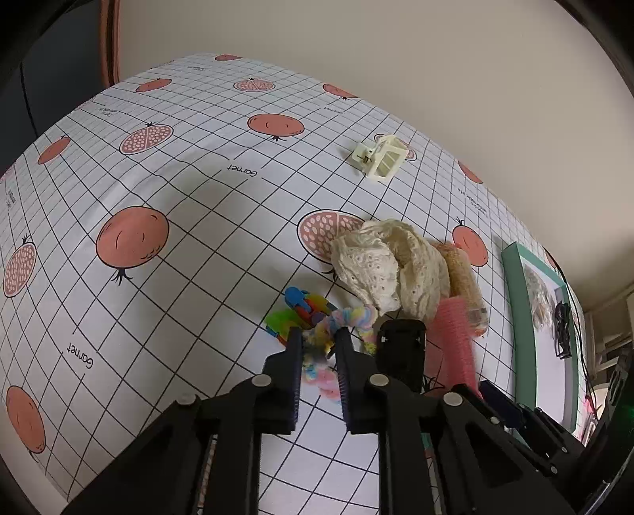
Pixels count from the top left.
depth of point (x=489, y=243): 10.9 inches
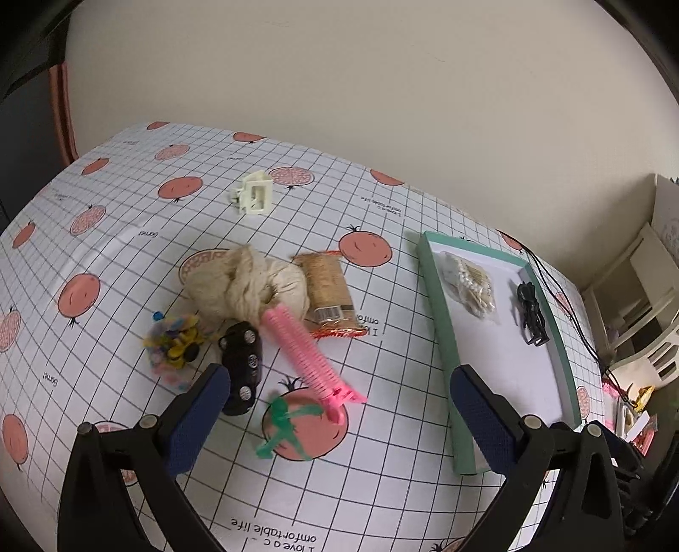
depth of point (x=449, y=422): 8.4 inches
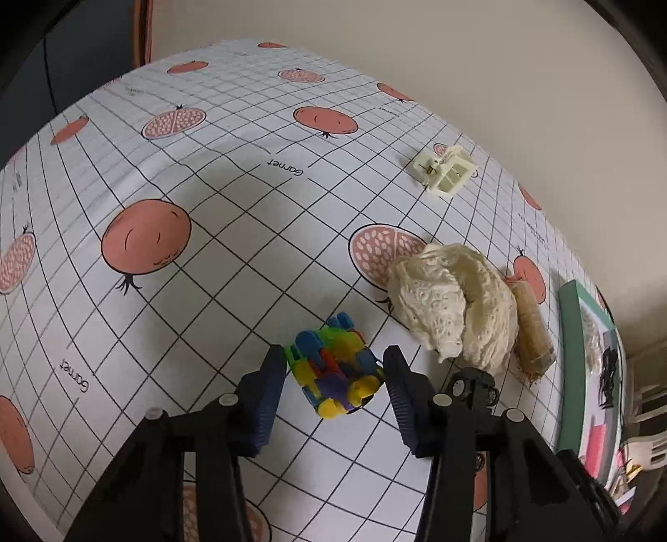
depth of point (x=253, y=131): 7.8 inches
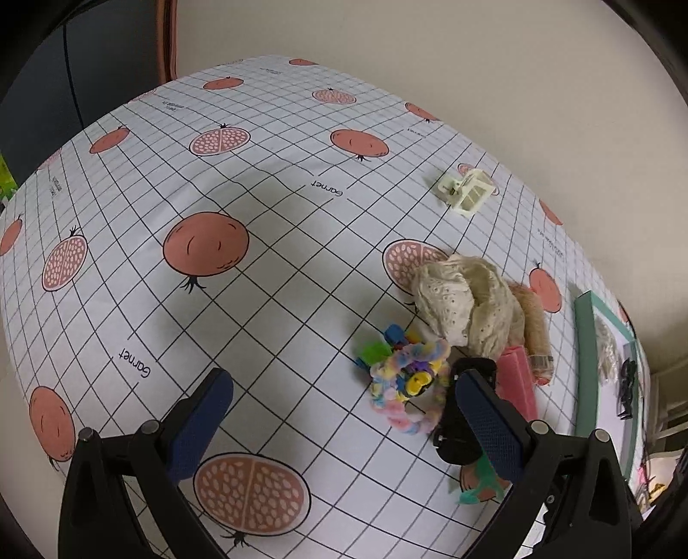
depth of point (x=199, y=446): 2.7 inches
